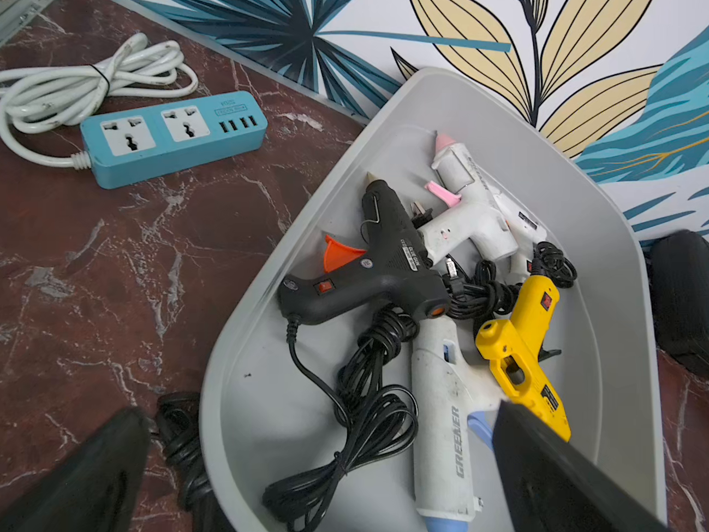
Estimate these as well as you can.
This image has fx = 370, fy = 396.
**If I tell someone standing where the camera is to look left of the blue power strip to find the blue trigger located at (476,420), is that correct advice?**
No.

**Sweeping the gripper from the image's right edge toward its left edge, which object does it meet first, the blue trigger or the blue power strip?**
The blue trigger.

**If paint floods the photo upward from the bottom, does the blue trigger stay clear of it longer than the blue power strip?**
No.

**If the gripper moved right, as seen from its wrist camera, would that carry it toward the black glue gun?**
Yes.

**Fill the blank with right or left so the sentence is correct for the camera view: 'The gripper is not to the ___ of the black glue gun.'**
Right.

